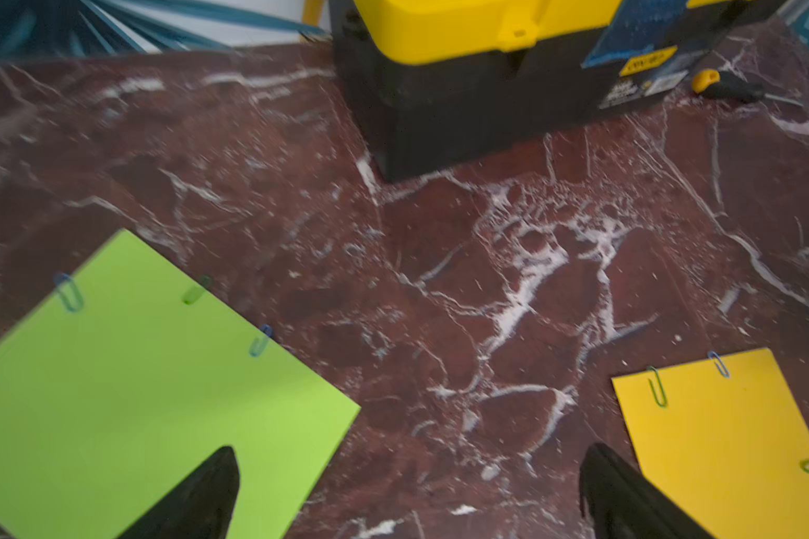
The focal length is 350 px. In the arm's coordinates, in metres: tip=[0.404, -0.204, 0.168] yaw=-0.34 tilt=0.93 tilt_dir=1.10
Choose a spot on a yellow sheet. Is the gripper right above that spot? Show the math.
Yellow sheet: pixel (723, 447)
Going straight down, the gripper lands at: (372, 448)
Error right in the picture ~ 0.259 m
Error up in the picture ~ -0.002 m
Picture right, in the arm's axes = (cos(yaw), sin(yaw)) = (cos(-0.34), sin(-0.34)) = (0.943, -0.333)
Picture up, in the arm's axes = (-sin(yaw), cos(yaw)) = (0.333, 0.943)
Move = error right * picture right + error up * picture up = 0.259 * (0.943, -0.333) + (-0.002) * (0.333, 0.943) = (0.244, -0.088) m
New position = tip + move = (0.404, -0.204) + (0.244, -0.088) = (0.648, -0.292) m
Distance to move = sqrt(0.244**2 + (-0.088)**2) = 0.259 m
Lined up (within 0.02 m)? 0.259 >= 0.02, so no
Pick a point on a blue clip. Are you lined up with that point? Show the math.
Blue clip: pixel (62, 277)
Going straight down, the gripper lands at: (372, 448)
Error right in the picture ~ -0.217 m
Error up in the picture ~ 0.100 m
Picture right, in the arm's axes = (cos(yaw), sin(yaw)) = (cos(-0.34), sin(-0.34)) = (0.943, -0.333)
Picture up, in the arm's axes = (-sin(yaw), cos(yaw)) = (0.333, 0.943)
Move = error right * picture right + error up * picture up = -0.217 * (0.943, -0.333) + 0.100 * (0.333, 0.943) = (-0.171, 0.167) m
New position = tip + move = (0.404, -0.204) + (-0.171, 0.167) = (0.233, -0.037) m
Distance to move = sqrt((-0.171)**2 + 0.167**2) = 0.239 m
Lined up (within 0.02 m)? 0.239 >= 0.02, so no
